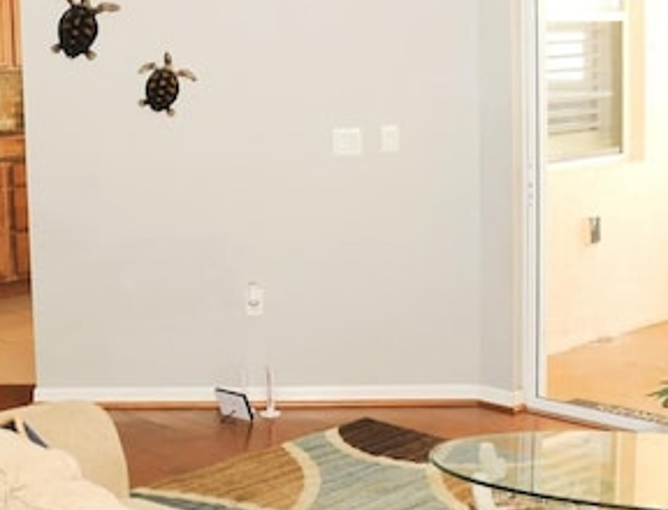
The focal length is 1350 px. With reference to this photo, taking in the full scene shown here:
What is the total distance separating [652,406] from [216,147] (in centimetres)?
203

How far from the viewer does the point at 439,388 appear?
226 inches

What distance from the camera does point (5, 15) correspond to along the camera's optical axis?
34.7 feet

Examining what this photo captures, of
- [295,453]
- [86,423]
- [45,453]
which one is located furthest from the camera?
[295,453]

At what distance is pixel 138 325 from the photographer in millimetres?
5752

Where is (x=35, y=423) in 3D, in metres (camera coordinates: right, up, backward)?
(-0.73, -0.41, -3.28)

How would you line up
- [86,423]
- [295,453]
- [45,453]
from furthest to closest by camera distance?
[295,453], [86,423], [45,453]

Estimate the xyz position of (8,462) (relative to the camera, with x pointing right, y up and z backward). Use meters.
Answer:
(-0.52, -0.33, -2.16)

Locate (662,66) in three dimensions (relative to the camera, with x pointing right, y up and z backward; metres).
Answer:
(1.37, 0.80, -5.77)

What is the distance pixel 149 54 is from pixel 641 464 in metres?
2.91

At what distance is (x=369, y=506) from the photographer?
4.51 meters

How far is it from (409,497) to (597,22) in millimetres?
2339

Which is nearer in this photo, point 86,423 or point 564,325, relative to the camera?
point 86,423

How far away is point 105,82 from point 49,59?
0.26 m

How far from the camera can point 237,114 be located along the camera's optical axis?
18.4 feet

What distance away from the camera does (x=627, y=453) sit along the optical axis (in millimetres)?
3622

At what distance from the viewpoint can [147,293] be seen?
573cm

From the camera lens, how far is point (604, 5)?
19.1ft

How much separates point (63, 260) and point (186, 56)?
1.02 m

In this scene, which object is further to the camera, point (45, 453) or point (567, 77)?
point (567, 77)

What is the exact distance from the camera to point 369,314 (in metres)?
5.71

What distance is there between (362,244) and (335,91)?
647 millimetres
